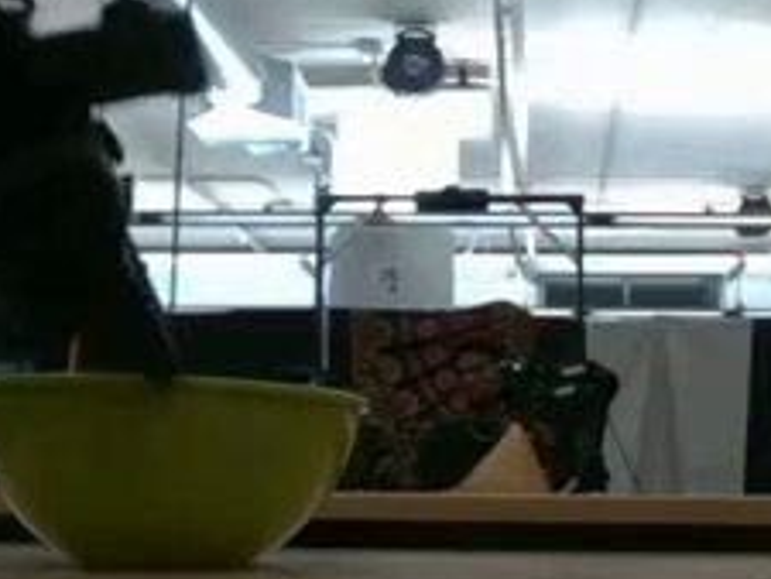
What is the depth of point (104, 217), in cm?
38.4
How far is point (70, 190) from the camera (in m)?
0.346
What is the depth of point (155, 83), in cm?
41.0
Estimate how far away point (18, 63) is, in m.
0.392
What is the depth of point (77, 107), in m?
0.399
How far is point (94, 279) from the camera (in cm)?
40.9
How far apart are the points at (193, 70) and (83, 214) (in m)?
0.092
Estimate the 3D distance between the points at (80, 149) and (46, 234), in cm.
2.9
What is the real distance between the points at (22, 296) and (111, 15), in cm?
13.1
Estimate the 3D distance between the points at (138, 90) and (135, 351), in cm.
9.6
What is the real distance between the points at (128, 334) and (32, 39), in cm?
10.9
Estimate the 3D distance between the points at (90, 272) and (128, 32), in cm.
8.8
